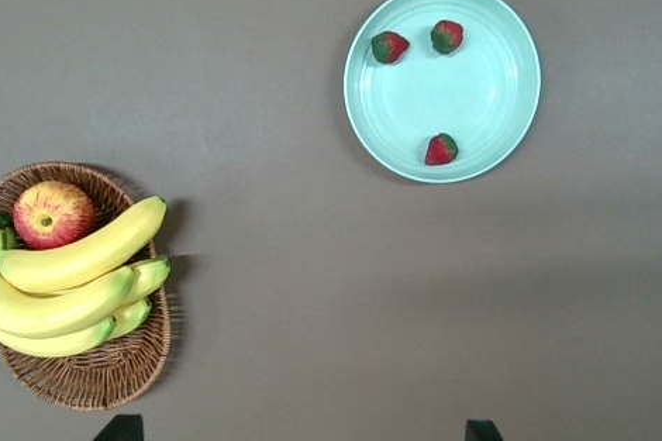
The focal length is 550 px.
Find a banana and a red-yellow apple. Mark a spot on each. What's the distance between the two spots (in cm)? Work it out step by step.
Banana: pixel (35, 272), depth ≈ 53.2 cm
Red-yellow apple: pixel (55, 213), depth ≈ 54.1 cm
Gap across the image ≈ 6.0 cm
Depth gap = 54.1 - 53.2 = 0.9 cm
Total distance = sqrt(gap across the image^2 + depth gap^2) = sqrt(6.0^2 + 0.9^2) = 6.1 cm
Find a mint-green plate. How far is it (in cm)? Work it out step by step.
Pixel: (473, 93)
Opposite edges: (344, 82), (540, 82)
Span in the image = 540 - 344 = 196 px
Actual span ≈ 19.8 cm
Distance = focal length * actual span / span in the image = 550 * 19.8 / 196 = 55.6 cm
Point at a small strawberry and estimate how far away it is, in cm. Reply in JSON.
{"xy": [445, 34], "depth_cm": 53.8}
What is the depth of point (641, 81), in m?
0.57
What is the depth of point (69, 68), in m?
0.58
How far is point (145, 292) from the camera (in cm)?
56.5
